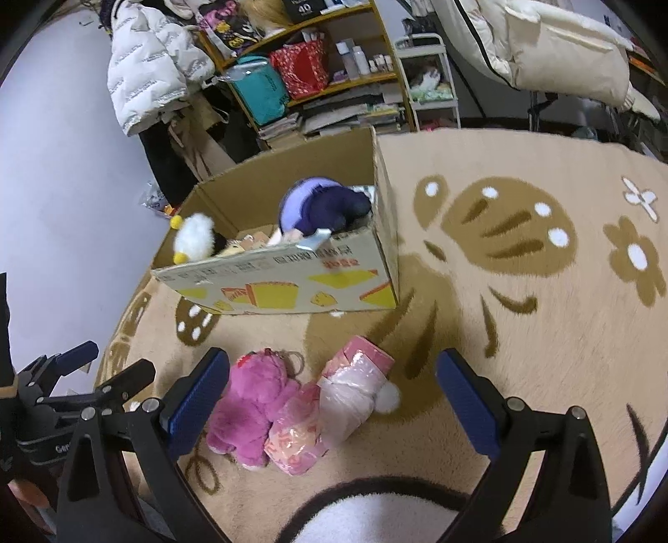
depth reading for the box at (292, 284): 21.2 centimeters
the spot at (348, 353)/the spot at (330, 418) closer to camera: The spot at (330, 418)
